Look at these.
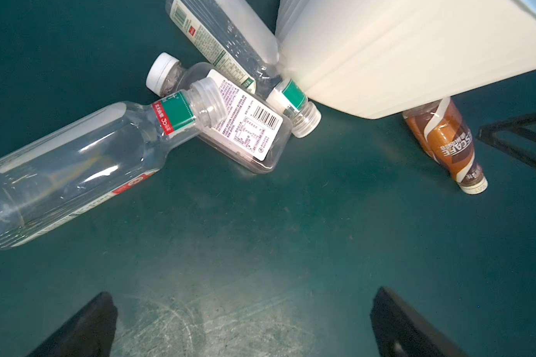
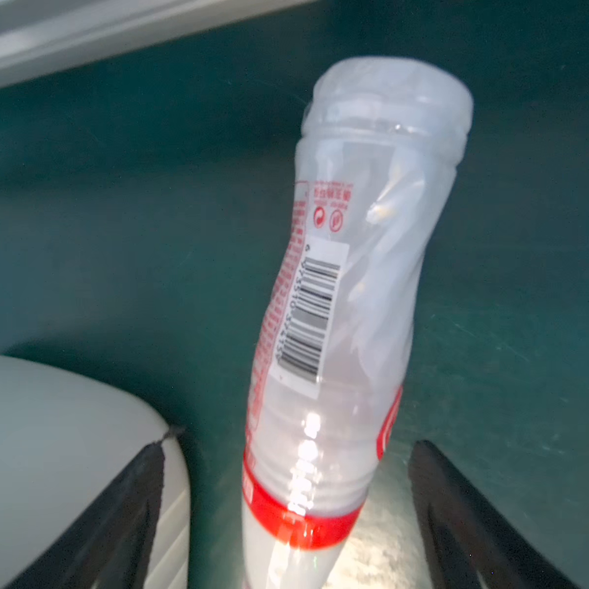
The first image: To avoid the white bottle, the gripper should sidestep right.
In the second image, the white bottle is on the right.
